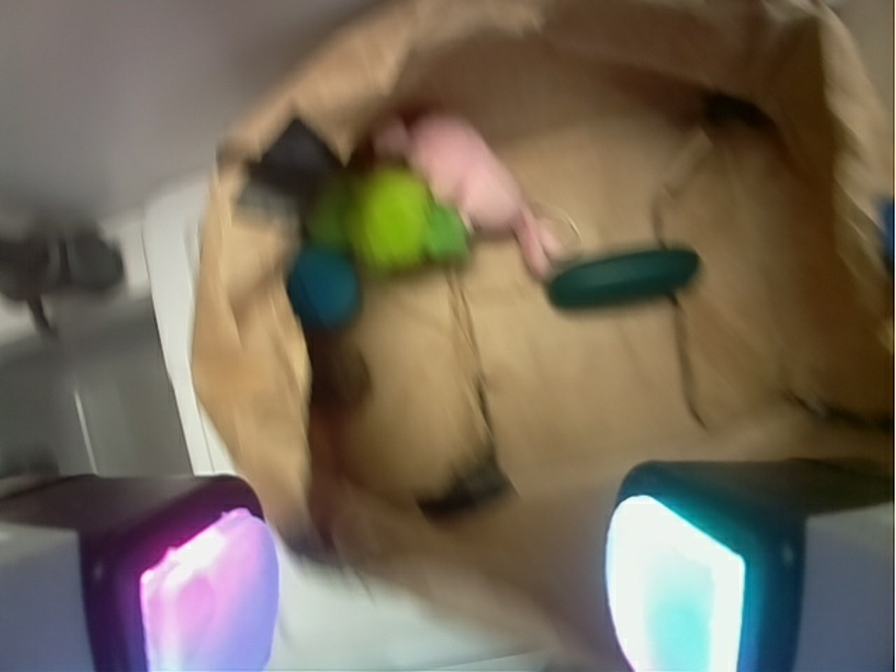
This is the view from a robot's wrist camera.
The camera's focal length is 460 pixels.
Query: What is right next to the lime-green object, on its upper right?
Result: A soft-looking pink object
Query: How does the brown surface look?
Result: Creased and wrinkled
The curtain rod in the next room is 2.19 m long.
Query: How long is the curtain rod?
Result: The curtain rod is 2.19 m long.
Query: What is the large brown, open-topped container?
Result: Bag
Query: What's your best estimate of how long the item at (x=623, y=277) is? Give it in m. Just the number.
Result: 0.069
